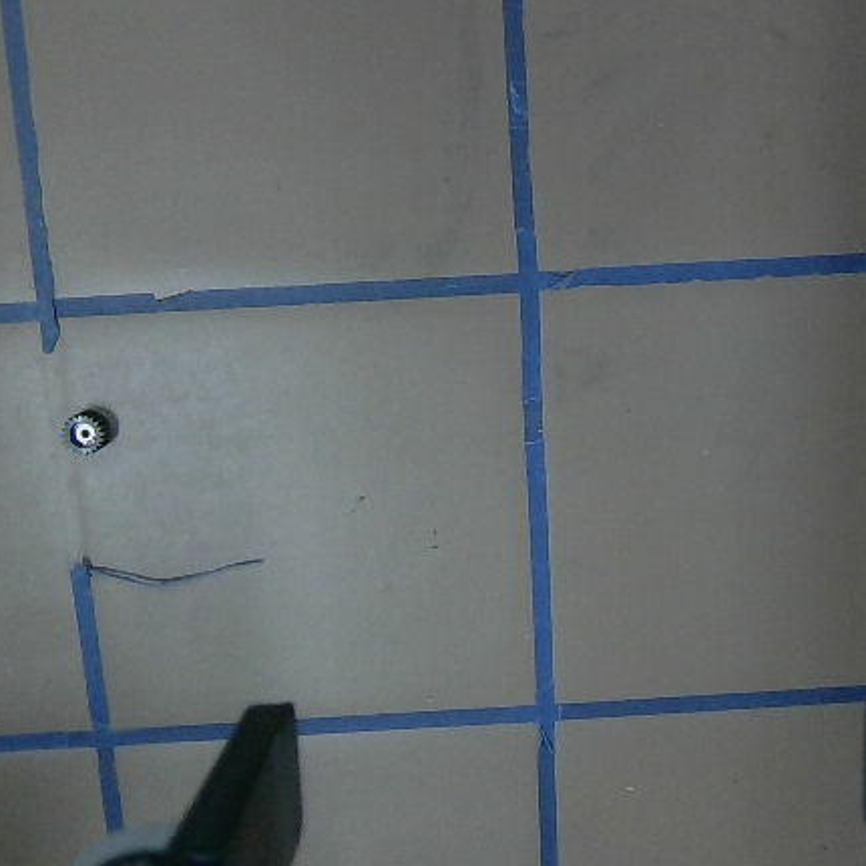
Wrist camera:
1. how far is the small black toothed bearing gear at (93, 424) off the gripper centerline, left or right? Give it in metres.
left by 0.227
